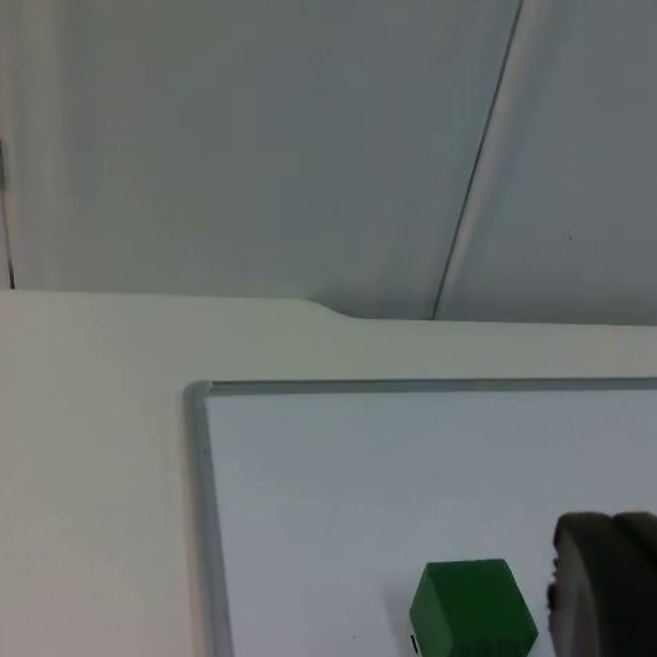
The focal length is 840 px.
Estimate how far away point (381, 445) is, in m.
0.625
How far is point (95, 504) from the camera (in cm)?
55.1
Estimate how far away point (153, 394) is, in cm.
64.6
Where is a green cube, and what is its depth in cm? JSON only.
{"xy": [471, 608], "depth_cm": 45.2}
